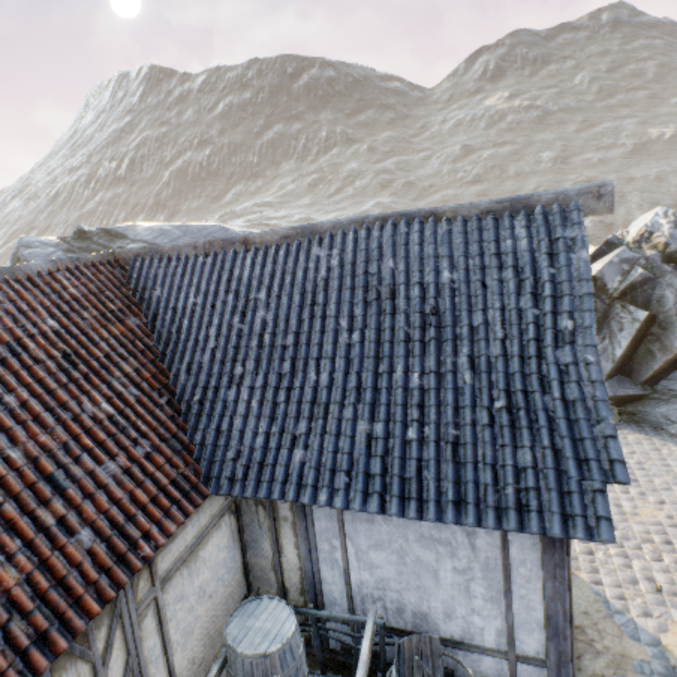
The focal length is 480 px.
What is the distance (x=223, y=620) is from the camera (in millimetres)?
6585

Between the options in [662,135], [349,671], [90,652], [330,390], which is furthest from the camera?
[662,135]

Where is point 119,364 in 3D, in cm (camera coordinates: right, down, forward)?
(-311, 36, 651)

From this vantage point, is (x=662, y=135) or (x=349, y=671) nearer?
(x=349, y=671)

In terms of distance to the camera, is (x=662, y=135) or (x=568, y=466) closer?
(x=568, y=466)

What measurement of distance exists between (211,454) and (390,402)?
239 cm

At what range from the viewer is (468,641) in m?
6.57

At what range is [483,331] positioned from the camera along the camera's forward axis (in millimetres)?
5873

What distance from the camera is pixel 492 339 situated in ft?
19.2

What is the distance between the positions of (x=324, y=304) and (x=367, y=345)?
885 millimetres

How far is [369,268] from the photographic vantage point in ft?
22.0

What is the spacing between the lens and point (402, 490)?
540 centimetres

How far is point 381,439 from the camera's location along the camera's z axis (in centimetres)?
567

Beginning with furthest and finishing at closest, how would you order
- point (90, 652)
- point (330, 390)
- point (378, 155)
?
point (378, 155) → point (330, 390) → point (90, 652)

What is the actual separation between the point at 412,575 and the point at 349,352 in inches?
116

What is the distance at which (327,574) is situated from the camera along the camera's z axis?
693cm

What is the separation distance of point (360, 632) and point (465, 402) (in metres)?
3.47

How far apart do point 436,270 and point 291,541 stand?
4257mm

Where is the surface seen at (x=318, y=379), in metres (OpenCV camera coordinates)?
(-0.29, 0.51, 6.27)

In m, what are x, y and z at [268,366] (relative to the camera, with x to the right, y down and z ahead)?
(-0.98, 0.36, 6.56)

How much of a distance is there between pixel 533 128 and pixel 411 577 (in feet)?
269

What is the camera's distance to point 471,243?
645 centimetres

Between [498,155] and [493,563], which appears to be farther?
[498,155]
